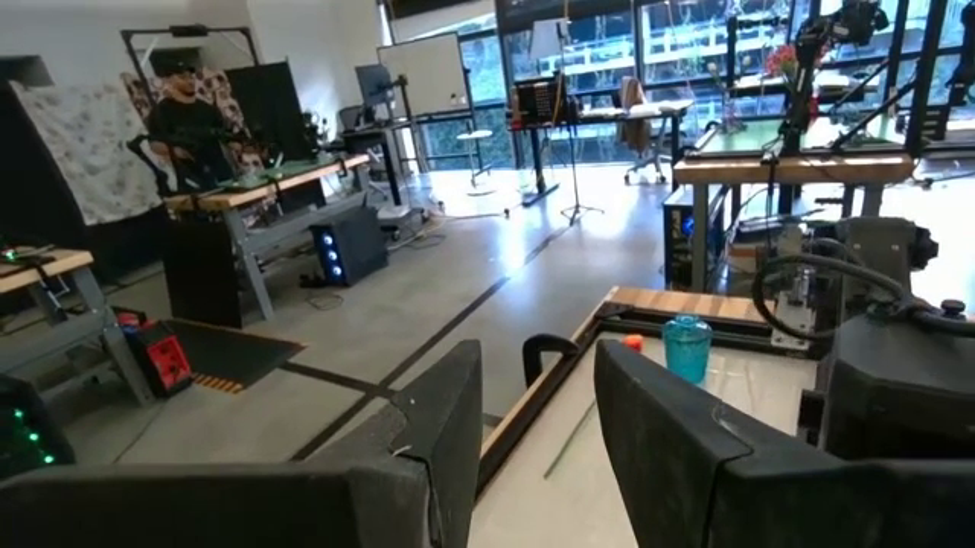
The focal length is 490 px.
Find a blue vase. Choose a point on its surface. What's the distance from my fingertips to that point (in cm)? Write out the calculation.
Where the fingertips would meet: at (538, 365), depth ≈ 11.0 cm
Blue vase: at (689, 334), depth ≈ 70.8 cm
Ahead = object depth − fingertip depth = 70.8 − 11.0 = 59.8 cm
Right of the fingertips ≈ 27.3 cm
Down from the fingertips ≈ 6.1 cm
Distance = √(ahead² + right² + down²) = √(59.8² + 27.3² + 6.1²) = 66.0 cm
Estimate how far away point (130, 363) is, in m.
2.514
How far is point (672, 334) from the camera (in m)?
0.722
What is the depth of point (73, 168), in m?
4.506
